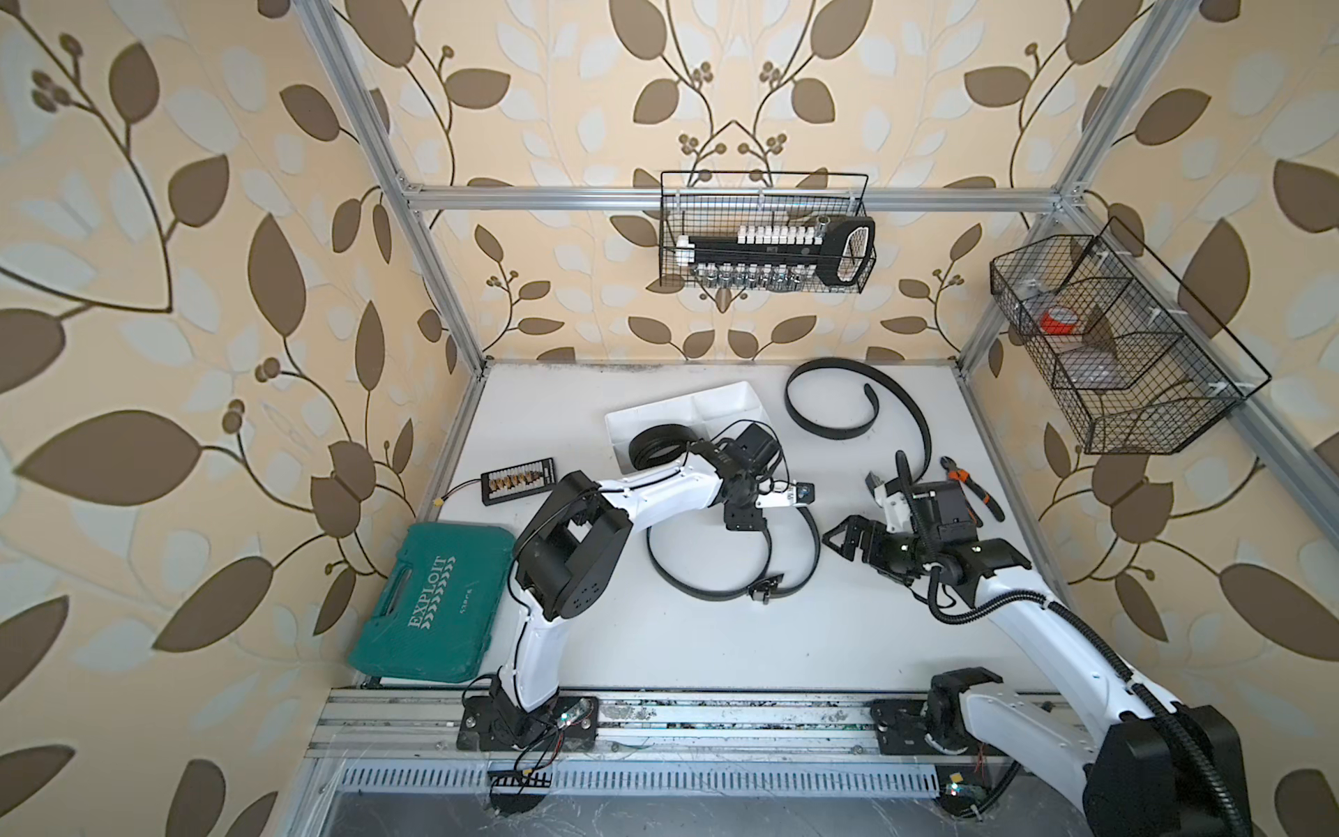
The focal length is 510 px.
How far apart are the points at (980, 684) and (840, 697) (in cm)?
21.0
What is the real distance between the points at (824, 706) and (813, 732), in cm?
4.2
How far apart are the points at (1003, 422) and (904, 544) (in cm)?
63.8
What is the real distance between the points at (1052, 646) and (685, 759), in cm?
50.7
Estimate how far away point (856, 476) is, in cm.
102.9
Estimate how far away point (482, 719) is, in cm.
75.2
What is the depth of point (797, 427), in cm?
110.9
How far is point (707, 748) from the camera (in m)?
0.749
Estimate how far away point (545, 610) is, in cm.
53.0
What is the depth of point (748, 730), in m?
0.761
